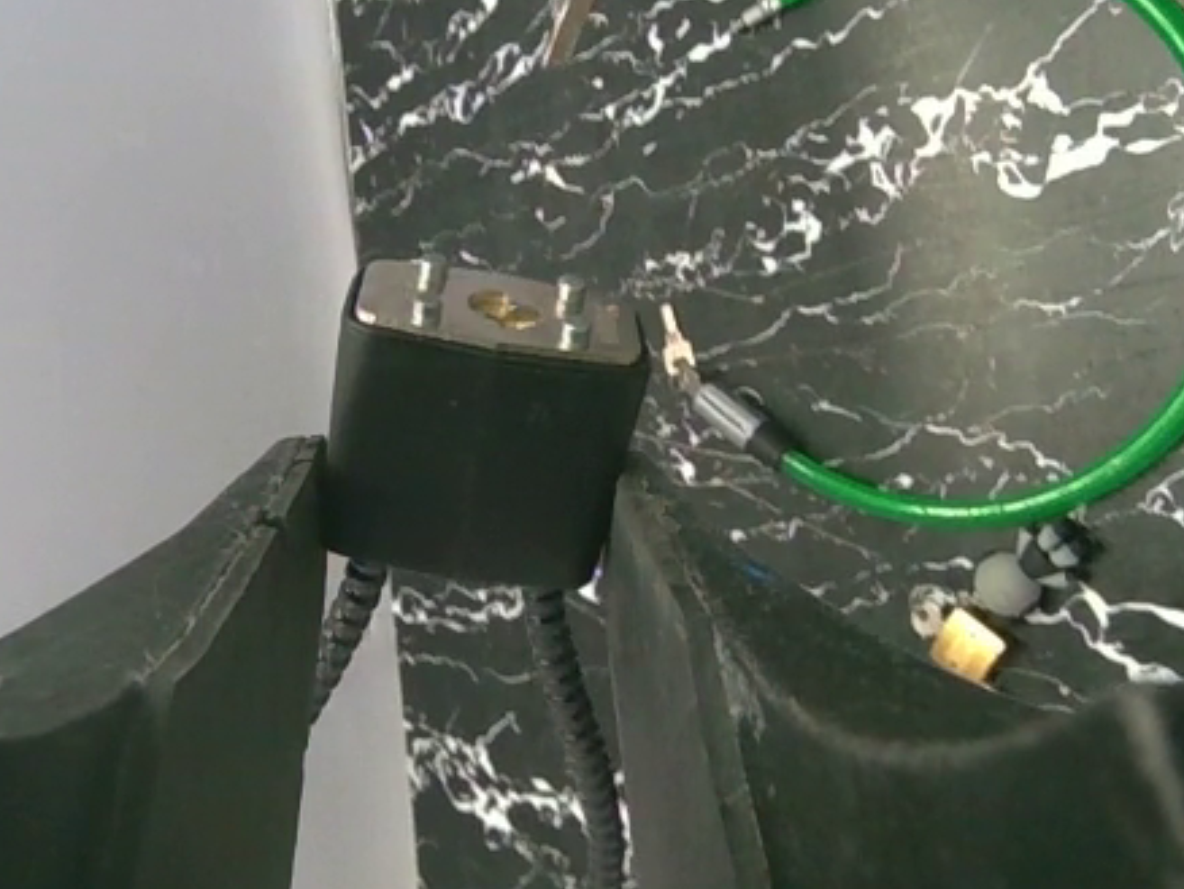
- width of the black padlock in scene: 33 mm
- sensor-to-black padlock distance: 122 mm
